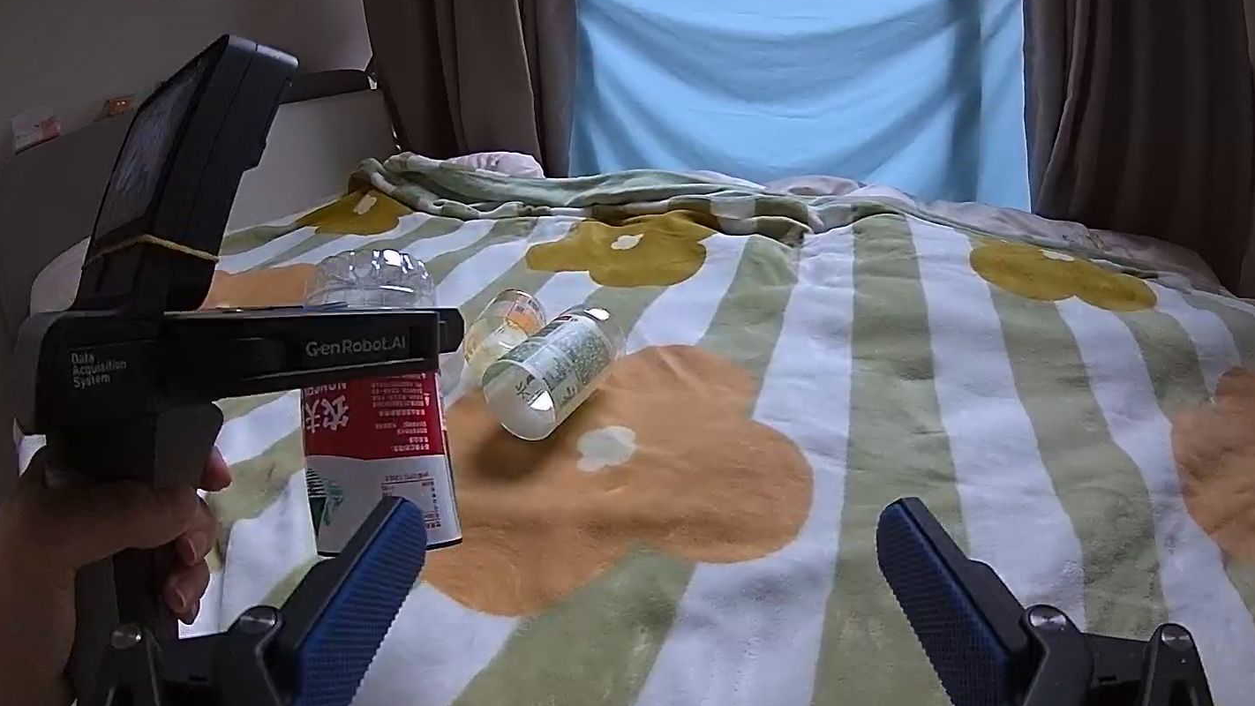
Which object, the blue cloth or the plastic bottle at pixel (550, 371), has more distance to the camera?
The blue cloth.
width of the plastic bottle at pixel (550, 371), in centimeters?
5.9 centimetres.
